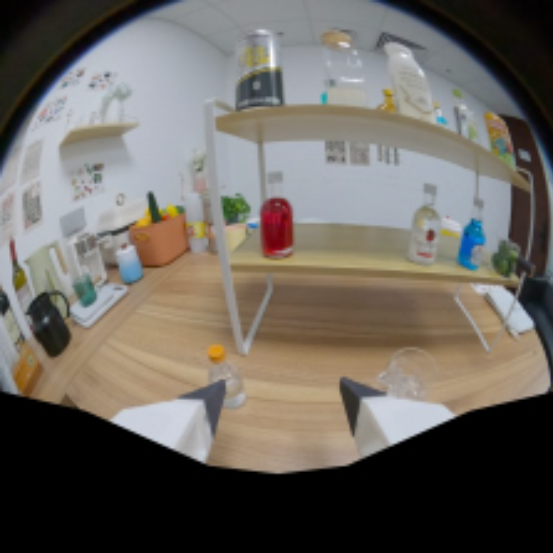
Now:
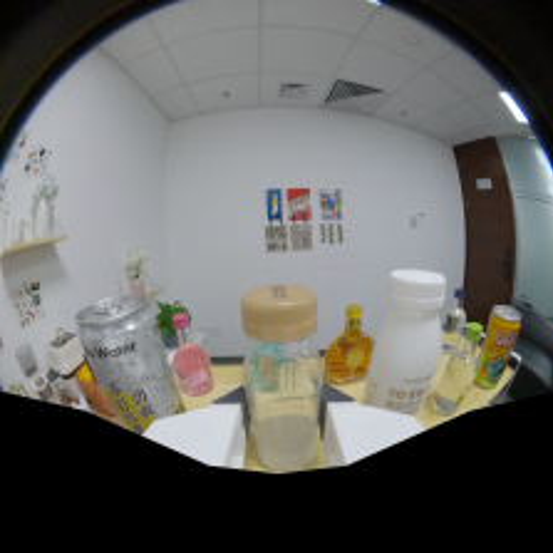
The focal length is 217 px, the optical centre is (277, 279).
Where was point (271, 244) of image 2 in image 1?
[331, 155]
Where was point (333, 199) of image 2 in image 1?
hidden
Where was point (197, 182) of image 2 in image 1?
hidden
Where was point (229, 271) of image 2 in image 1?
[288, 178]
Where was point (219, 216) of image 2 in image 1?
hidden
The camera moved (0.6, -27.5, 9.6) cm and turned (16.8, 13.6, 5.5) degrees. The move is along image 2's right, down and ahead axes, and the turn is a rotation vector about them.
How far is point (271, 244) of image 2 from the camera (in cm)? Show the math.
In image 1: (331, 155)
Lens distortion: too large to triangulate
Depth by eye ≈ 189.7 cm
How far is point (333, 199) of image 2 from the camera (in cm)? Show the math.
In image 1: hidden, so can't triangulate
Depth by eye ≈ 184.8 cm
